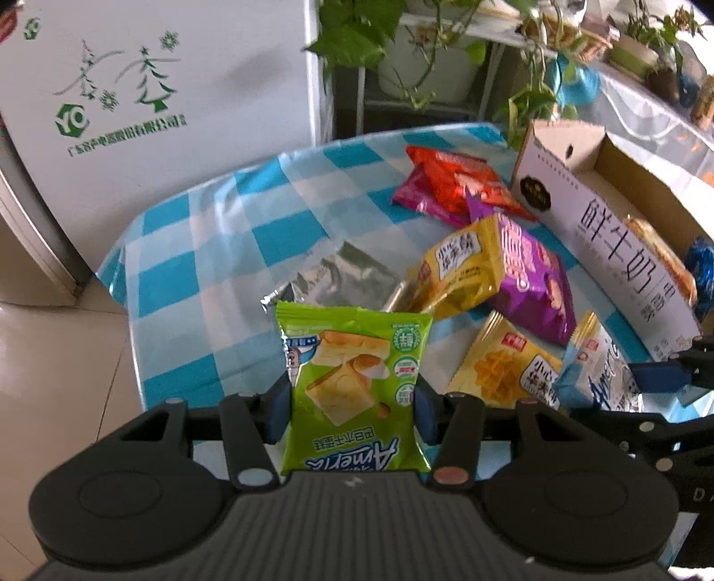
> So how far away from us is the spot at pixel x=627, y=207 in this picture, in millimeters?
308 mm
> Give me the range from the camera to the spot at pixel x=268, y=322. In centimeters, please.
21.8 cm
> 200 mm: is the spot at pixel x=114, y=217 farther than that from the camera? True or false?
true
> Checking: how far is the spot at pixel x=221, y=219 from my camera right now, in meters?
0.290 m
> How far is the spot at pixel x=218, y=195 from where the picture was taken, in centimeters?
31.5 cm
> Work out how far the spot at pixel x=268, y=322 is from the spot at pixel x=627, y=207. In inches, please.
17.4 in
